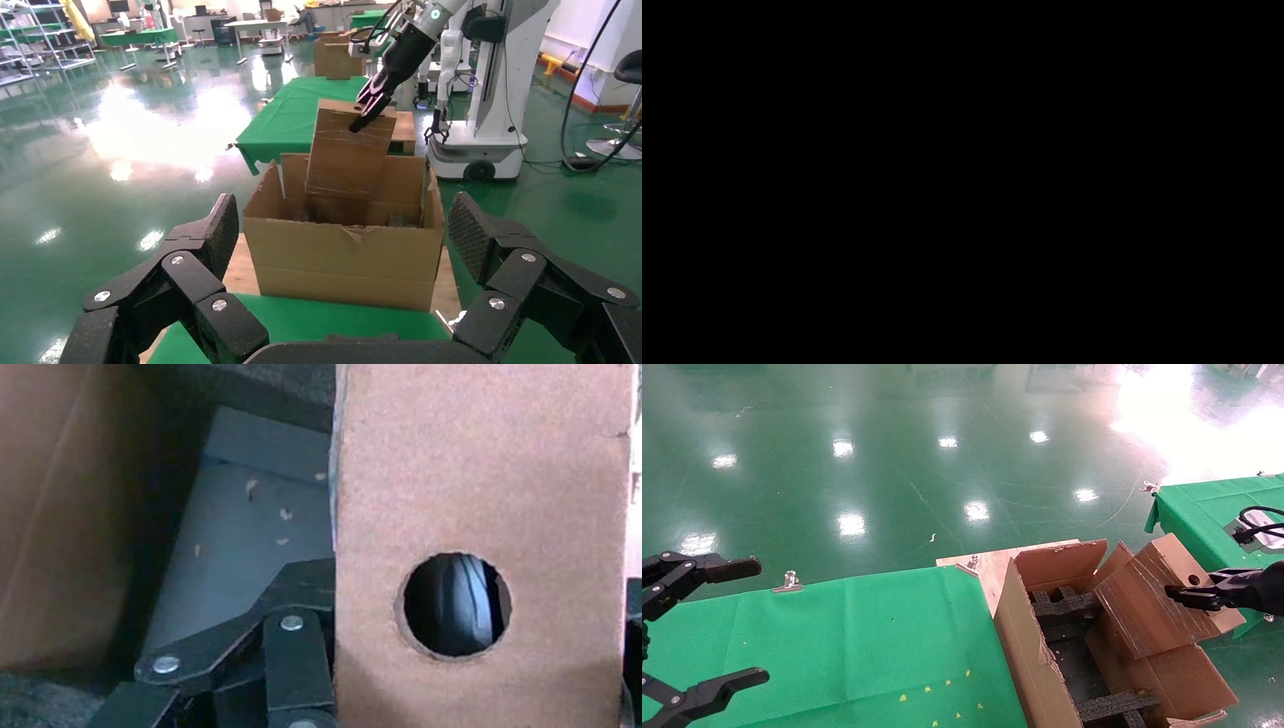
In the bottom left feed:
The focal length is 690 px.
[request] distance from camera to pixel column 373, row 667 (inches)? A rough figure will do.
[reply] 5 inches
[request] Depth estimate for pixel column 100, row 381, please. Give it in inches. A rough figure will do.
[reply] 18 inches
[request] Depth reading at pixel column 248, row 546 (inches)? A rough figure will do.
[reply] 21 inches
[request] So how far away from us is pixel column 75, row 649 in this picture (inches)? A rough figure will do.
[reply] 20 inches
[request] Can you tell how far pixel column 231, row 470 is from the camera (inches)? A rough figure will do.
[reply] 21 inches
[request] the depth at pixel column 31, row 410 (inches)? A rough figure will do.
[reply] 15 inches
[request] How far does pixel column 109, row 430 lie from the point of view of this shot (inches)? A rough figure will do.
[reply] 19 inches
